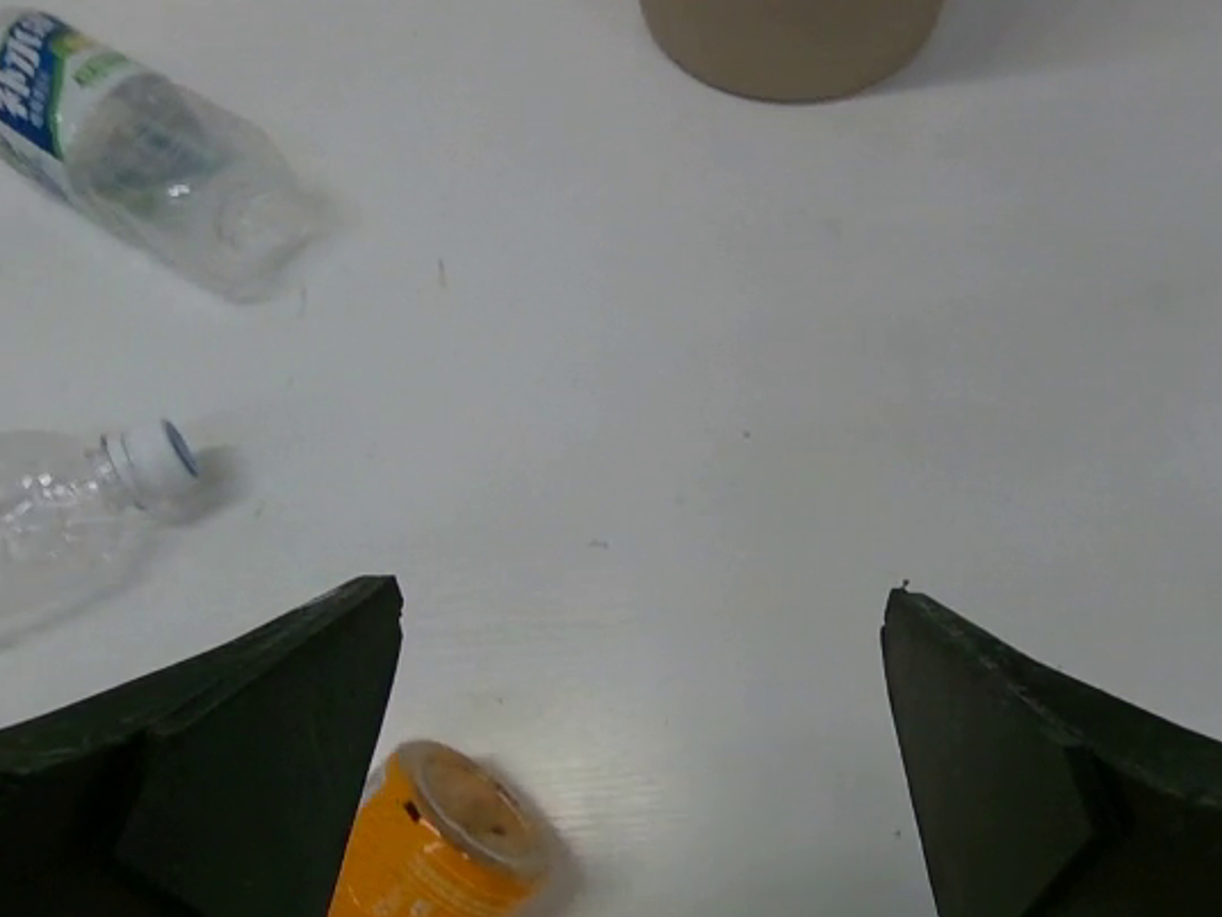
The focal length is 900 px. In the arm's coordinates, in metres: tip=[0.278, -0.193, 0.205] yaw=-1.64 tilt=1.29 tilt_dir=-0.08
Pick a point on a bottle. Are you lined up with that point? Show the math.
Bottle: at (153, 160)
Spot straight below the gripper: (643, 763)
Gap right in the picture ≈ -0.214 m
Gap up in the picture ≈ 0.241 m
Picture right, in the arm's axes = (cos(yaw), sin(yaw)) = (cos(-1.64), sin(-1.64)) = (-0.069, -0.998)
Picture up, in the arm's axes = (-sin(yaw), cos(yaw)) = (0.998, -0.069)
Move = gap right · picture right + gap up · picture up = -0.214 · (-0.069, -0.998) + 0.241 · (0.998, -0.069) = (0.255, 0.197) m
New position = tip + move = (0.278, -0.193) + (0.255, 0.197) = (0.533, 0.004) m
Length of the move = √(0.255² + 0.197²) = 0.322 m
Lined up (within 0.02 m)? 0.322 ≥ 0.02, so no
